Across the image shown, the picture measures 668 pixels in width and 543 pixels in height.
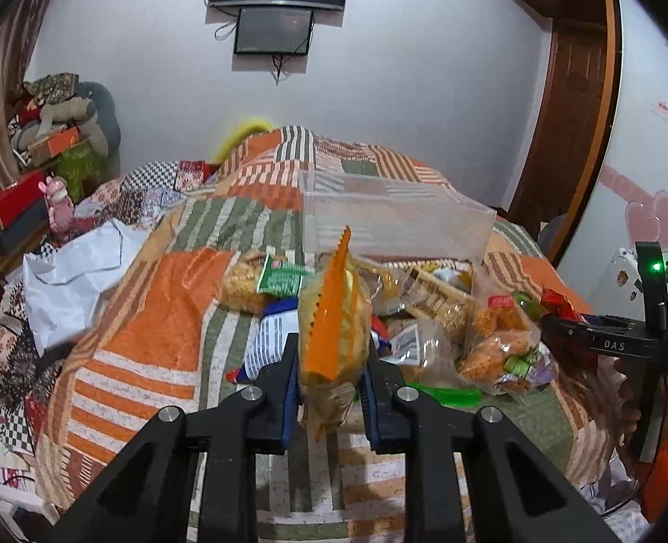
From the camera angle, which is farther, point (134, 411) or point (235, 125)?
point (235, 125)

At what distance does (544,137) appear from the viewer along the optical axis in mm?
1535

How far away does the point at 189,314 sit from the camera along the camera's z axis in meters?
0.230

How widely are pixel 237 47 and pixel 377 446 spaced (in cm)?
160.0

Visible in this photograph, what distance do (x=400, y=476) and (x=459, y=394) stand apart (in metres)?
0.060

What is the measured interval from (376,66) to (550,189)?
1.575 metres

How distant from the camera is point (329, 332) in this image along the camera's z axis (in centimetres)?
7.3

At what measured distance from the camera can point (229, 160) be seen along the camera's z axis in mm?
785

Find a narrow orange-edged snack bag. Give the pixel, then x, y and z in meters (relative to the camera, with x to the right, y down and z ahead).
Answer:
[333, 335], at (0.000, 0.017, 0.073)

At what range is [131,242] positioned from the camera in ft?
1.731

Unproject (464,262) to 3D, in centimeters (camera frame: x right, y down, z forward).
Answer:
(17.8, -1.2, 34.8)

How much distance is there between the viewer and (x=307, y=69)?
123.6cm

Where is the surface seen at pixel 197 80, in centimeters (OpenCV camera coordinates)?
(-74.5, -104.7, 111.4)

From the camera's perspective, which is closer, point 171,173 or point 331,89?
point 171,173

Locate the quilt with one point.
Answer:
(159, 295)

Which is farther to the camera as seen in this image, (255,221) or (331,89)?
(331,89)

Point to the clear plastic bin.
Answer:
[393,218]

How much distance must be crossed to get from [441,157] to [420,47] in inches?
32.08

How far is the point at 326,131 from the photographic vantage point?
1511mm

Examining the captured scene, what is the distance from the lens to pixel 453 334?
18.5cm
